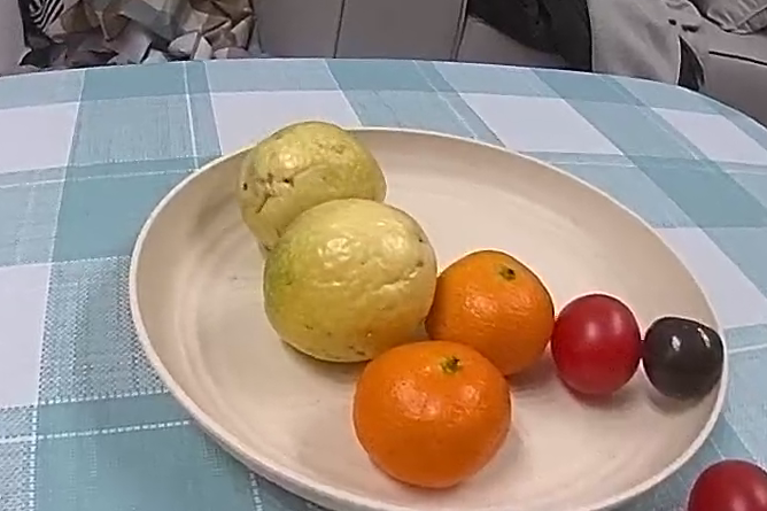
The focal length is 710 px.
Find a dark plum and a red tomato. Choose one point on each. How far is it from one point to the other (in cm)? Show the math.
Dark plum: pixel (683, 355), depth ≈ 20.5 cm
Red tomato: pixel (594, 341), depth ≈ 21.2 cm
Offset in the image plane ≈ 2.8 cm
Depth offset = 21.2 − 20.5 = 0.7 cm
Distance = √(offset in the image plane² + depth offset²) = √(2.8² + 0.7²) = 2.9 cm
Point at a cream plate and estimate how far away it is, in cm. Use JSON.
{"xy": [217, 355], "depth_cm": 21.4}
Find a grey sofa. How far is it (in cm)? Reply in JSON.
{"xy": [759, 67], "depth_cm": 112.4}
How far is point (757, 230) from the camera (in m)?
0.354
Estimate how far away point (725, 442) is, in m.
0.226
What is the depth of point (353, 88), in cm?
39.9
